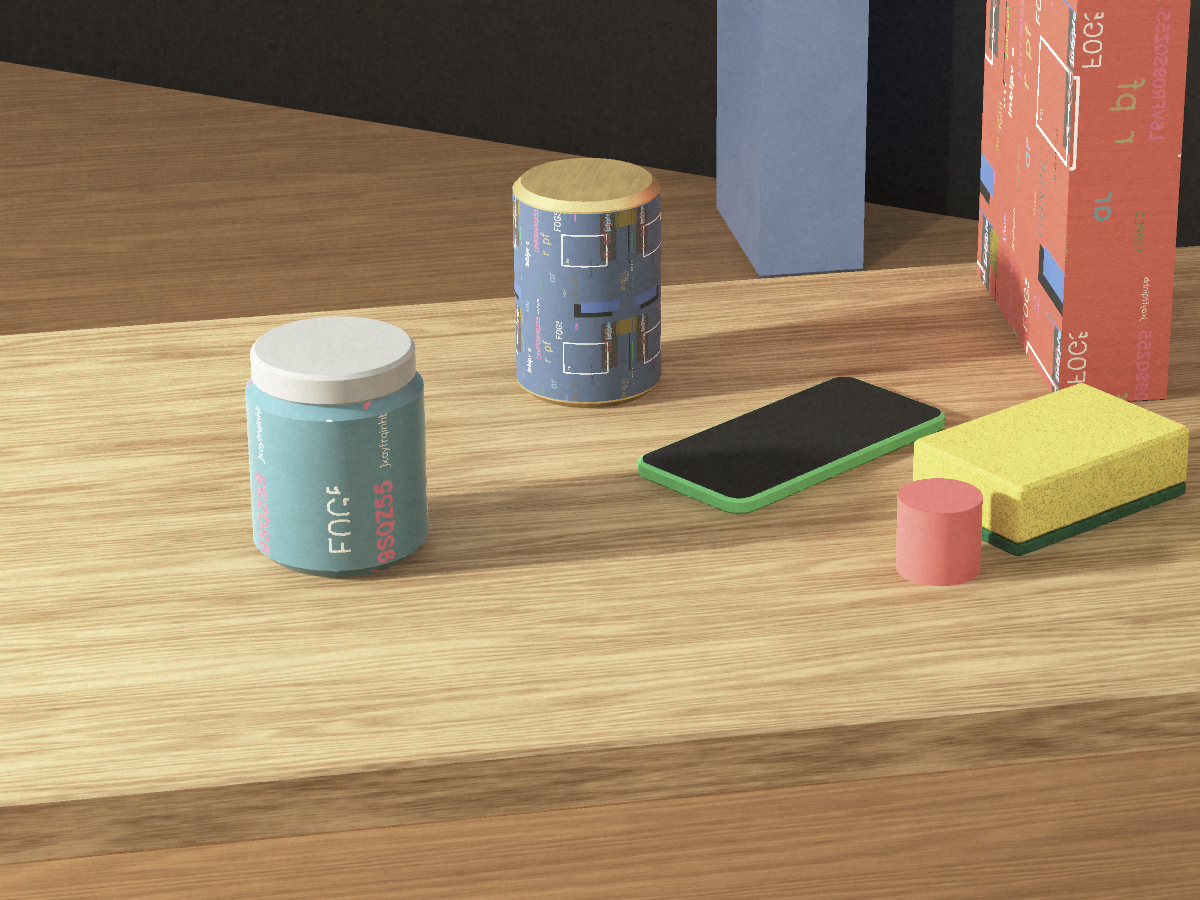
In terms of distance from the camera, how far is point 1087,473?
1.59 meters

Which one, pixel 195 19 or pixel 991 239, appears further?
pixel 195 19

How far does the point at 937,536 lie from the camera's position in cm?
154.2

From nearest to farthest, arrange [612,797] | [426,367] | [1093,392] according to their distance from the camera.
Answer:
[612,797] → [1093,392] → [426,367]

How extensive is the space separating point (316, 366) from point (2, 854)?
0.27 meters

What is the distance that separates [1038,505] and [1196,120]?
8.352 feet

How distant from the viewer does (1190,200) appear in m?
4.08

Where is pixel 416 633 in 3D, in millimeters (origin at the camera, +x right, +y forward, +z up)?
(-80, 1514, -80)

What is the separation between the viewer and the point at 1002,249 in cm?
184.3

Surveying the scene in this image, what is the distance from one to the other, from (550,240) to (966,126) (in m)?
2.53

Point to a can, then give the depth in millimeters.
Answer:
[587, 282], 1711 millimeters

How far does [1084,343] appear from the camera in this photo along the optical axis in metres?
1.73

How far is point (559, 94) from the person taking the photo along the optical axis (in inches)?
174.73

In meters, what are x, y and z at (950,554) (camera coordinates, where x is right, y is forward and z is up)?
(0.157, 1.546, -0.047)

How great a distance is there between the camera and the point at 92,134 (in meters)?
4.56

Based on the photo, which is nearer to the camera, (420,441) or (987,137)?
(420,441)

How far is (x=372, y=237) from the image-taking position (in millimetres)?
4188

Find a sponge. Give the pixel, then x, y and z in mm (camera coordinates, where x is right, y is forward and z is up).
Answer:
(1059, 465), at (211, 1587, -7)

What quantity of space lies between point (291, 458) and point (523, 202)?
23.5cm
